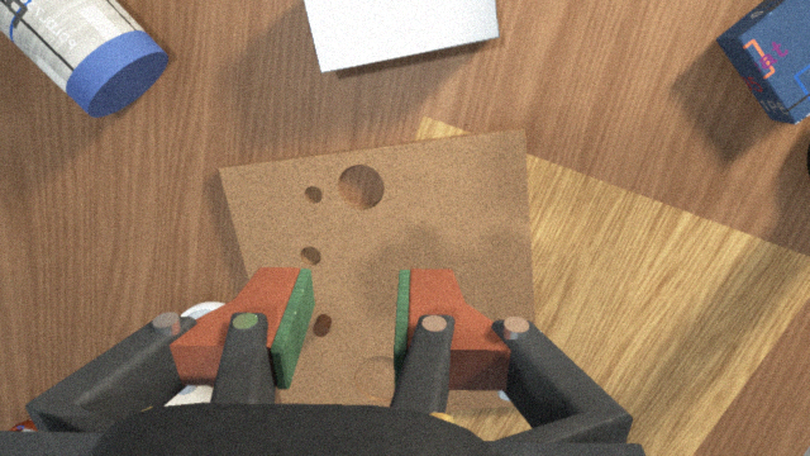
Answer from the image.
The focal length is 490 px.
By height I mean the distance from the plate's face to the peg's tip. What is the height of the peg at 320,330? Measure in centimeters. 1.3
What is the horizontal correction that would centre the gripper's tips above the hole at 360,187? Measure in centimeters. 4.4
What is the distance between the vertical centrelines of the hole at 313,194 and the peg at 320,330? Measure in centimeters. 9.5
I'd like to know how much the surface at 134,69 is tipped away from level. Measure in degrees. 90
